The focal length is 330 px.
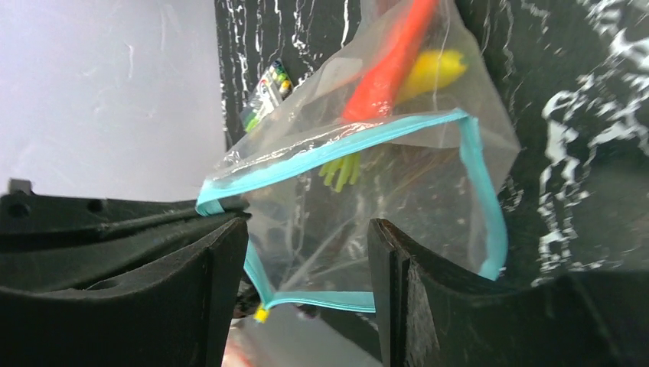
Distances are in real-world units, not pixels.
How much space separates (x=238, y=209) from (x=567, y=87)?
235 mm

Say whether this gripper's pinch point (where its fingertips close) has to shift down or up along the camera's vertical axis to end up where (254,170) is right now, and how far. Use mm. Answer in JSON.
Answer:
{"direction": "up", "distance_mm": 25}

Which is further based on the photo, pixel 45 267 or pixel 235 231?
pixel 45 267

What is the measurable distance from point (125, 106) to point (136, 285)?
61.9 centimetres

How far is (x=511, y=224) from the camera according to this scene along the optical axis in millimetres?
273

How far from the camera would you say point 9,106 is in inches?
19.24

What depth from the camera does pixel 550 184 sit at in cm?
24.6

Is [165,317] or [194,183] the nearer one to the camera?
[165,317]

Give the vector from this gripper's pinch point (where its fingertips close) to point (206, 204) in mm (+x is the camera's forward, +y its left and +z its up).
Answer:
(32, 57, 7)

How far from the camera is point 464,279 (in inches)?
3.01

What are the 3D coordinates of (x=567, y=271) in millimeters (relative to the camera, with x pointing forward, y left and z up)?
(248, -183, -64)

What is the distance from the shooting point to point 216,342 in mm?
102

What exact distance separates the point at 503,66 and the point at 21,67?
0.637 m

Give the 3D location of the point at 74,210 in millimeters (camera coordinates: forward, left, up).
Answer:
(174, 133, -13)

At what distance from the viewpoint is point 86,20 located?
51.7 centimetres

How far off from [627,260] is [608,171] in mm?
61

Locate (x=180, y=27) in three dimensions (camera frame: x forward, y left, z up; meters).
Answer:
(0.601, 0.264, 0.292)

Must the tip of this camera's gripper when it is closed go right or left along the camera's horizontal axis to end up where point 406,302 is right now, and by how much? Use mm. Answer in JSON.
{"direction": "right", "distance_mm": 29}

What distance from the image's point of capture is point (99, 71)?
0.545m

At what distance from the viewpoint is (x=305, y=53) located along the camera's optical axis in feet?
1.414

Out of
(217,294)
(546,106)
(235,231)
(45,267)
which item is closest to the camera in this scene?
(217,294)

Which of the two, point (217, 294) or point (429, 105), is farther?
point (429, 105)

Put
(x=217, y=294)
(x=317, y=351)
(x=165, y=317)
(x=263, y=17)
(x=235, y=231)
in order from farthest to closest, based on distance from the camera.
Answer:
(x=317, y=351) → (x=263, y=17) → (x=235, y=231) → (x=217, y=294) → (x=165, y=317)

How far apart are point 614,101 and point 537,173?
0.214 ft

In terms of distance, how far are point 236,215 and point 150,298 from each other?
129mm

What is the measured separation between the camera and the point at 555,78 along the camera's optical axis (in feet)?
0.760

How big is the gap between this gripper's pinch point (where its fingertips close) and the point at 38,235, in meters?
0.135
